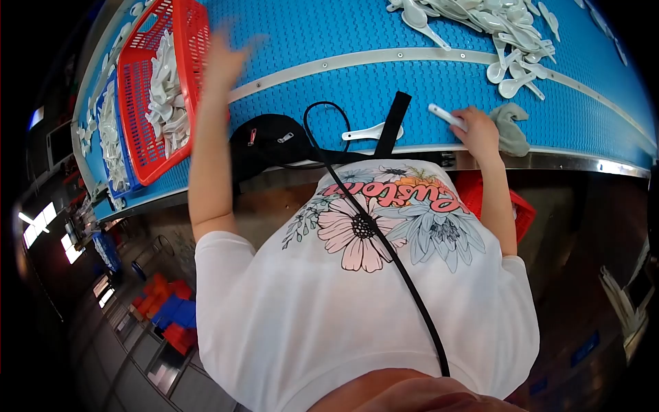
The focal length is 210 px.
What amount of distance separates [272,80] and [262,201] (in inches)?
41.55

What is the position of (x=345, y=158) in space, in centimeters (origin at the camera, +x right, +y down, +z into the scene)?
(0.3, -10.8, 40.2)

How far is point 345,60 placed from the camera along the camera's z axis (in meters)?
0.356

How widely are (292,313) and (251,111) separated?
0.467m

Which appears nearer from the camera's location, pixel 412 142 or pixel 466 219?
pixel 466 219

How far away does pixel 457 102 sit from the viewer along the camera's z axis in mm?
359

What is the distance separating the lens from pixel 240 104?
1.418 ft

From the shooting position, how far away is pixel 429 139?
16.13 inches

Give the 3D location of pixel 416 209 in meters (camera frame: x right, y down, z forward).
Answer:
(0.083, -0.005, 0.231)

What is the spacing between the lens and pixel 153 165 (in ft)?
1.444

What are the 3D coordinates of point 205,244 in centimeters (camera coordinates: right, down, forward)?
(-19.3, 4.3, 24.5)

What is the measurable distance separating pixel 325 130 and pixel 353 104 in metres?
0.084

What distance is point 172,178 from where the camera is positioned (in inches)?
22.63

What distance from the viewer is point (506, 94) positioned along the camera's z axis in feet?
0.973

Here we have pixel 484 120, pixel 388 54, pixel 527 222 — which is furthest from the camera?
pixel 527 222

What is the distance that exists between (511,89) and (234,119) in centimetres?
67.0

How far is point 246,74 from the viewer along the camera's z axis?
0.394 m

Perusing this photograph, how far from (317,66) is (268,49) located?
0.445 ft

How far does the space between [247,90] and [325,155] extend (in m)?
0.266

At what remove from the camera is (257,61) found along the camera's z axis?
374mm

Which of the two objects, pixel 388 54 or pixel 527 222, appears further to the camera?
pixel 527 222

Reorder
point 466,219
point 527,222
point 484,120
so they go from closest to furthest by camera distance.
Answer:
point 466,219
point 484,120
point 527,222
